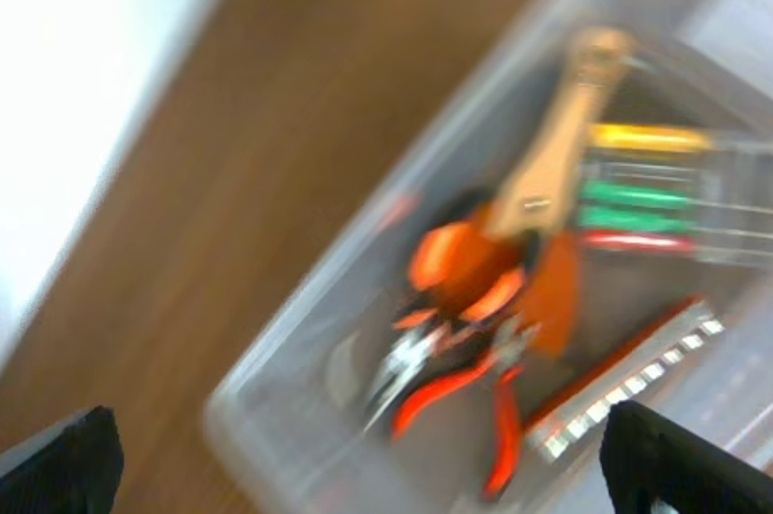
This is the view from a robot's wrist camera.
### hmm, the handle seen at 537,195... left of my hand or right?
Should be right.

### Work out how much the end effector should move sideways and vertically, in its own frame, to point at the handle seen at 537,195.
It's 10.1 cm to the right and 4.4 cm down in the gripper's frame.

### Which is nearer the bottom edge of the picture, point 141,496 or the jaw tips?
Point 141,496 is nearer the bottom of the picture than the jaw tips.

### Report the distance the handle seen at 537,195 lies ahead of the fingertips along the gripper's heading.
22.8 cm along the approach axis.

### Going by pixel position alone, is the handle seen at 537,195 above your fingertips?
Yes.

